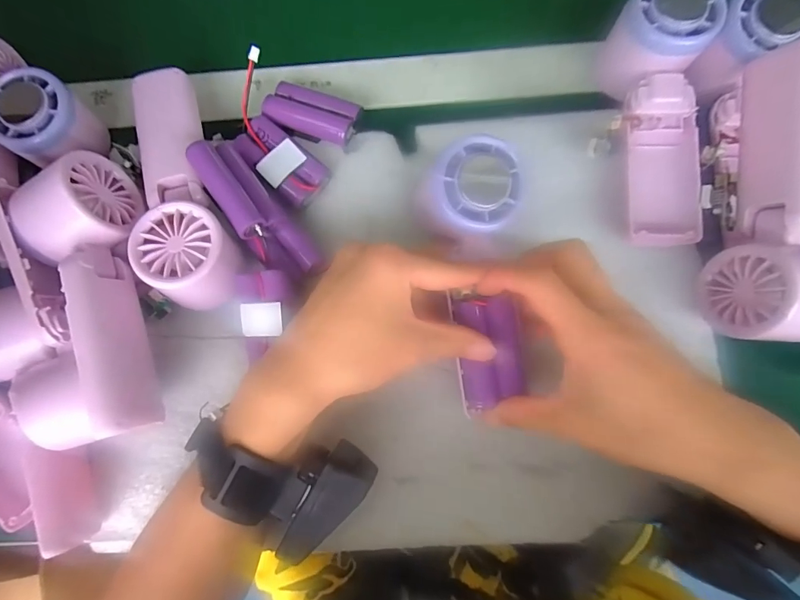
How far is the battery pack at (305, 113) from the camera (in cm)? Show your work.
Endpoints: (264, 98), (353, 127)
Actual span ≈ 6.7 cm
Span in the image = √((353 - 264)² + (127 - 98)²) = 94 px
Focal length ≈ 420 px
Depth = focal length · actual span / span in the image = 420 · 6.7 / 94 = 29.9 cm
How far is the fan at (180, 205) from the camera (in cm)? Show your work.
Endpoints: (136, 76), (202, 310)
Actual span ≈ 15.6 cm
Span in the image = √((202 - 136)² + (310 - 76)²) = 243 px
Depth = focal length · actual span / span in the image = 420 · 15.6 / 243 = 27.0 cm
